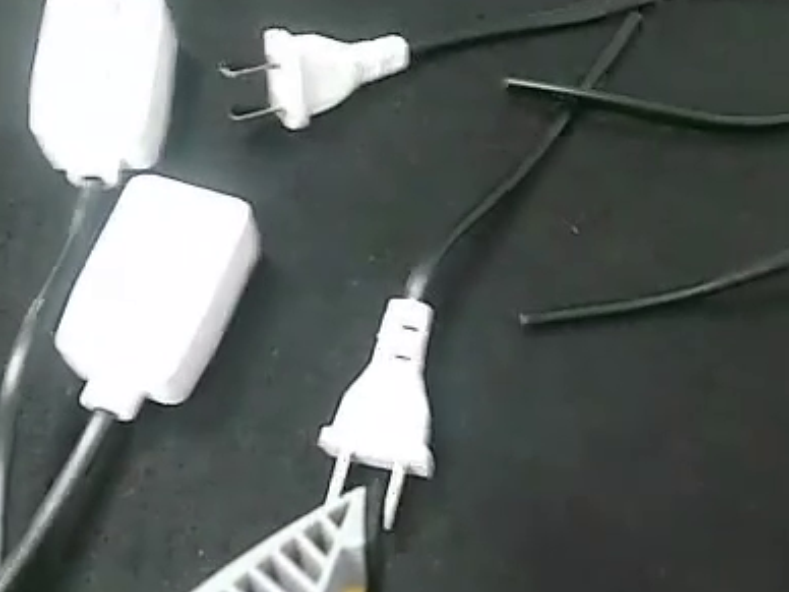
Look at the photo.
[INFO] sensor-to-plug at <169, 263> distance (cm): 22
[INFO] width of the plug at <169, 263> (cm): 4
